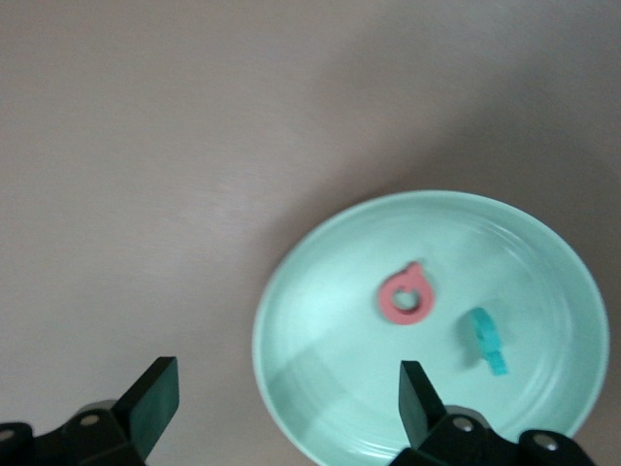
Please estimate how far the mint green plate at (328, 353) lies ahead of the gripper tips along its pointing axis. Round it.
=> 3 inches from the fingertips.
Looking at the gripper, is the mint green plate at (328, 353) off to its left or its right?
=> Right for the mint green plate at (328, 353).
